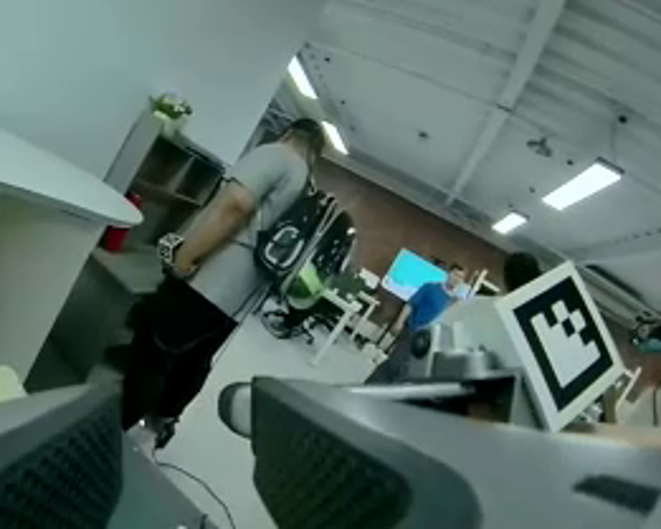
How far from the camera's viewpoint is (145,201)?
1.607 m

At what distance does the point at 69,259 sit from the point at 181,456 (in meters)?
1.317

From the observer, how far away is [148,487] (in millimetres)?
1088

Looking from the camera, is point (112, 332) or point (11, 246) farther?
point (112, 332)

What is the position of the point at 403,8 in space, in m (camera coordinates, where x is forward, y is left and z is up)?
(2.529, -0.655, 1.797)

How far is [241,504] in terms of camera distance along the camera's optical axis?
1.717 meters

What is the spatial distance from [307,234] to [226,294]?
1.210 feet

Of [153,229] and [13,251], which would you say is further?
[153,229]

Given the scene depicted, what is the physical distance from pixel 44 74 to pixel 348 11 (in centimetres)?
269.3

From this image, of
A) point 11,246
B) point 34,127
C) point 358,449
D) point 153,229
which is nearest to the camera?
point 358,449

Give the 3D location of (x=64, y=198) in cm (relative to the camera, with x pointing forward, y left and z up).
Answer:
(65.7, 54.7, 12.5)

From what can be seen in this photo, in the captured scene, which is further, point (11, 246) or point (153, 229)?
point (153, 229)

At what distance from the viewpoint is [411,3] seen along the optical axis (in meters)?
2.437

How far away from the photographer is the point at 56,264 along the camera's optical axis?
0.788 metres

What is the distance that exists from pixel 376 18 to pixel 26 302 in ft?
10.295

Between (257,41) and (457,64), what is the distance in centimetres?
179.3

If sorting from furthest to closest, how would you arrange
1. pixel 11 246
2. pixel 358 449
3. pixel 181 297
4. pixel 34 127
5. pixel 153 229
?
pixel 153 229 > pixel 181 297 > pixel 34 127 > pixel 11 246 > pixel 358 449

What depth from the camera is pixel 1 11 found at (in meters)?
0.639

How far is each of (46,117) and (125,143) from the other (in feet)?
1.339

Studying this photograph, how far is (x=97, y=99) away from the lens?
113.1cm

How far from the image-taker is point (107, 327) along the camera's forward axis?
1382mm

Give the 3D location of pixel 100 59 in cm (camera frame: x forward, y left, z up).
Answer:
(104.6, 77.7, 72.8)

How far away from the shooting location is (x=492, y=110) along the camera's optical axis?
3.251 metres
